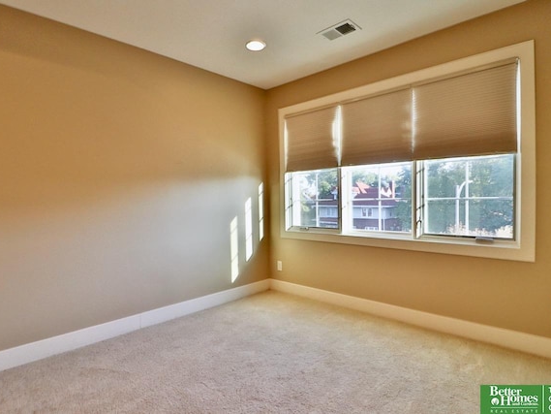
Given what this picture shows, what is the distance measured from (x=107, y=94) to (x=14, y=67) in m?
0.64

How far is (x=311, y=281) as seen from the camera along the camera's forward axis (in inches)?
149

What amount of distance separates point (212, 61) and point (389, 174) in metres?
2.19

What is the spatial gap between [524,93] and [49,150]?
3.70 metres

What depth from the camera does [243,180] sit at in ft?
12.9

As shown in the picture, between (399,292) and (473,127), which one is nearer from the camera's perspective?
(473,127)

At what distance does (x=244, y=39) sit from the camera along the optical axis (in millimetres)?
2836

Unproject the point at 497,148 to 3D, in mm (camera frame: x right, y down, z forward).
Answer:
(1753, -459, 2431)

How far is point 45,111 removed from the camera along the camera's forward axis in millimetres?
2507

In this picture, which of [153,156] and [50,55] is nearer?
[50,55]

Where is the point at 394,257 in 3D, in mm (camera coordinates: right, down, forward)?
(1186, 500, 3082)

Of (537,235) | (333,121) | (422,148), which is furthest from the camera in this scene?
(333,121)

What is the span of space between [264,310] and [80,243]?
6.19 ft

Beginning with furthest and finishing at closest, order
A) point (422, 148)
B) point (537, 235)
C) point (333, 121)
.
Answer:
1. point (333, 121)
2. point (422, 148)
3. point (537, 235)

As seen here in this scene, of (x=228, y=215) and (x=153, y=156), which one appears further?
(x=228, y=215)

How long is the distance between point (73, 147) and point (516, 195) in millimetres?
3599

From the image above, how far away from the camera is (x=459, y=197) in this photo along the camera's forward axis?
2700mm

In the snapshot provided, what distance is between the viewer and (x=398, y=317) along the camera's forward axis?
9.99 ft

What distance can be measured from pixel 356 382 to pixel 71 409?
1.74 meters

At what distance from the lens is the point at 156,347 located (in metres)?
2.61

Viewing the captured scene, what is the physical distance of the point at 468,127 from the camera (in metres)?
2.57

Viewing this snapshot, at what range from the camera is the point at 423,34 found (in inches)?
110

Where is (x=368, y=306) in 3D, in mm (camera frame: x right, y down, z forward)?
(981, 1051, 3271)
